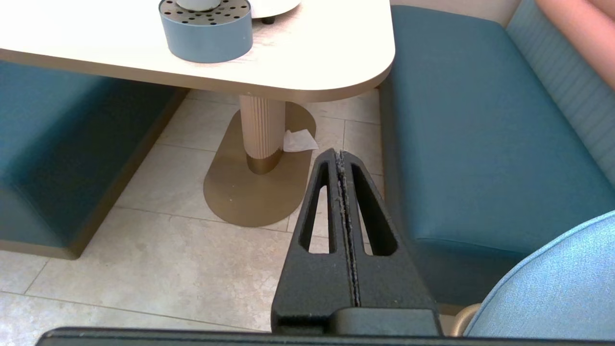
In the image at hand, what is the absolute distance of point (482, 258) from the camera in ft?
2.121

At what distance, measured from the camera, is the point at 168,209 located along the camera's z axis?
1108 millimetres

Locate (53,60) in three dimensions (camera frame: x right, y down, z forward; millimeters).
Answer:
(-338, -152, 399)

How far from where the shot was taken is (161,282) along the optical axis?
952 mm

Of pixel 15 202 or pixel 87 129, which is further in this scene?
pixel 87 129

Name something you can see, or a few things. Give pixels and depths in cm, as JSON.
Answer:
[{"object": "drip tray", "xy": [207, 30], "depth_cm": 38.0}]

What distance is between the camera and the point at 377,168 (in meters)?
1.334

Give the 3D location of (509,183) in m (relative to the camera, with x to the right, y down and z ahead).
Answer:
(0.461, 0.018, 0.714)

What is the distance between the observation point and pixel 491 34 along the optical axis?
120.6 cm

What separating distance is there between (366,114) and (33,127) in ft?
4.175

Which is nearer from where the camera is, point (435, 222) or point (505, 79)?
point (435, 222)

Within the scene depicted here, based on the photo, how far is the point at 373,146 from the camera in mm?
1416

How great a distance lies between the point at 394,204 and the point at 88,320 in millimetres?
931

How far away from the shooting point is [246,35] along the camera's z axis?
42.1 centimetres

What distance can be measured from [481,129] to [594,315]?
2.204ft

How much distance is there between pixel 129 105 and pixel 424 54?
102.5 cm

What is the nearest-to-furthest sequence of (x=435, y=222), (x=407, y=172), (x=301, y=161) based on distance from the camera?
(x=435, y=222)
(x=407, y=172)
(x=301, y=161)

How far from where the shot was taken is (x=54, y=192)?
787mm
